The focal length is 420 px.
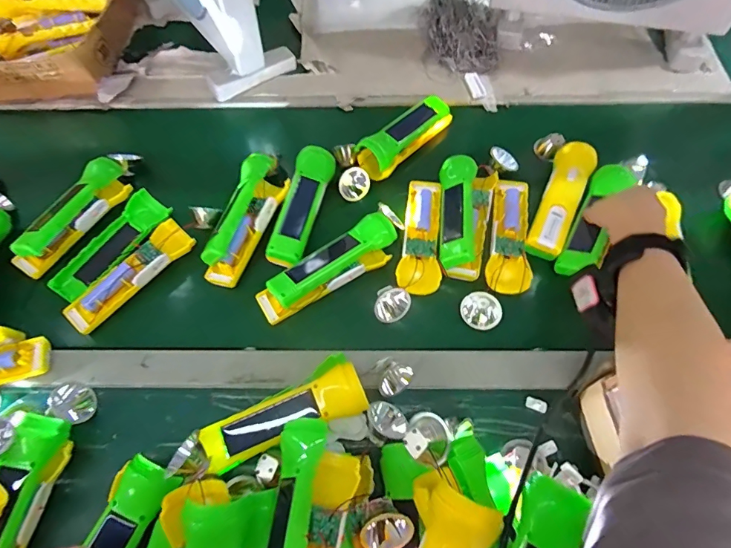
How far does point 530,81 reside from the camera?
0.67 metres

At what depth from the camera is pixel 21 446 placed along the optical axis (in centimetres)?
38.1

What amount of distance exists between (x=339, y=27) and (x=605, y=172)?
1.727 feet

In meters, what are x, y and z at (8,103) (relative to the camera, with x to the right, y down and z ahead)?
(-0.560, -0.268, 0.657)

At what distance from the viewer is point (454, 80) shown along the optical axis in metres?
0.68

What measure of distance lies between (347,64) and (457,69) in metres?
0.19

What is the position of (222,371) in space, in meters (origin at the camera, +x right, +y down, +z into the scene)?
(-0.158, 0.108, 0.461)

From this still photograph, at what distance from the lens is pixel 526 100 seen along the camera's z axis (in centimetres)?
66.6

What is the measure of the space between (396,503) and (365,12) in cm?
79.6

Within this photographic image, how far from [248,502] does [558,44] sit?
2.762 feet

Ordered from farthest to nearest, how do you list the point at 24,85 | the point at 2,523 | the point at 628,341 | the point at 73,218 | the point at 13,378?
the point at 24,85 → the point at 73,218 → the point at 13,378 → the point at 2,523 → the point at 628,341

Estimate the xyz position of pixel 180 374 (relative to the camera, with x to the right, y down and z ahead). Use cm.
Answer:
(-20.4, 11.1, 46.1)

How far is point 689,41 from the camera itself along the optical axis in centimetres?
68.4

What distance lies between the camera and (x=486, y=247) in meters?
0.51

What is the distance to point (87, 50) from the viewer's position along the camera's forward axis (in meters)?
0.63

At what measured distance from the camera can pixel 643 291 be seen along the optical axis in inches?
12.87

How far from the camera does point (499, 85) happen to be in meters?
0.67

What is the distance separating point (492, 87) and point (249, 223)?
1.466 feet

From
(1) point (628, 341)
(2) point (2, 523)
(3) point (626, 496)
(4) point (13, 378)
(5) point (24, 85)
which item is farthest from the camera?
(5) point (24, 85)

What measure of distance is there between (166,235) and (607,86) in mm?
689

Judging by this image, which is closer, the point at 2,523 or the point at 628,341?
the point at 628,341

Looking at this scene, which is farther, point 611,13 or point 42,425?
point 611,13

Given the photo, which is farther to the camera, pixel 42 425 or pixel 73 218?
pixel 73 218
